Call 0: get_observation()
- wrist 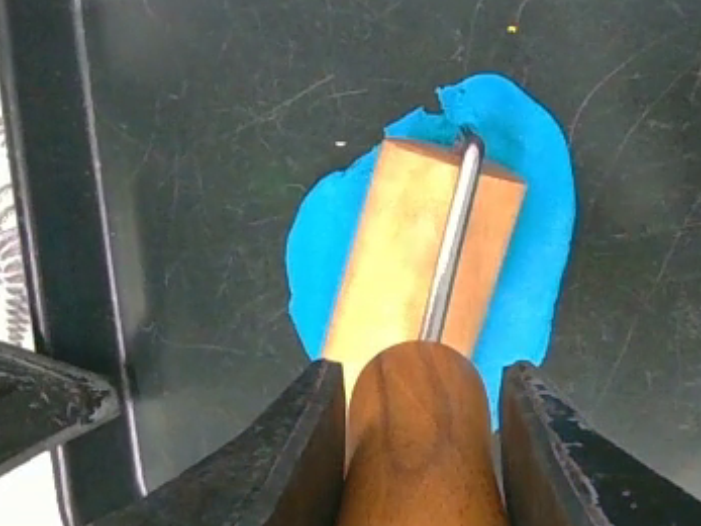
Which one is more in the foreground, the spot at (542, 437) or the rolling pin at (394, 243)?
the spot at (542, 437)
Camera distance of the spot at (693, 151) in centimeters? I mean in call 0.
approximately 22.9 cm
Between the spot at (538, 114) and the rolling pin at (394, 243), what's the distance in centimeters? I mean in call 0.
approximately 6.1 cm
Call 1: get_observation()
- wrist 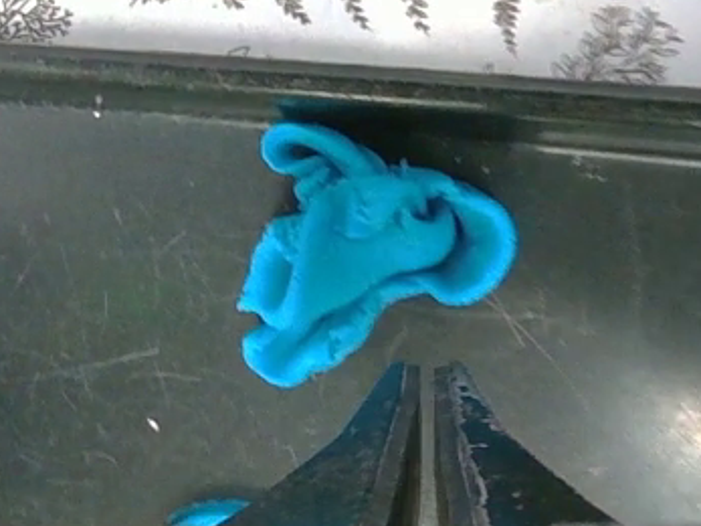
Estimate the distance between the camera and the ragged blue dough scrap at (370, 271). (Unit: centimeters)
approximately 17.5 cm
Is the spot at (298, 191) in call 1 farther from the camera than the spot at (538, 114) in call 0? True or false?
false
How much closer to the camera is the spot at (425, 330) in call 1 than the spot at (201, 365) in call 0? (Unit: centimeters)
10.9 cm
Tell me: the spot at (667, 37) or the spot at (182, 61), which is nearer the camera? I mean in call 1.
the spot at (667, 37)
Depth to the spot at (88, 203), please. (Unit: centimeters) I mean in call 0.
approximately 31.0 cm
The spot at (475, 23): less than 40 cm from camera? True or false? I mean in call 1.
true
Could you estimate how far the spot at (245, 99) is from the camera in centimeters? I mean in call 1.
approximately 19.1 cm
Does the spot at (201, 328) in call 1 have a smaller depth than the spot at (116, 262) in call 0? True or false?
true
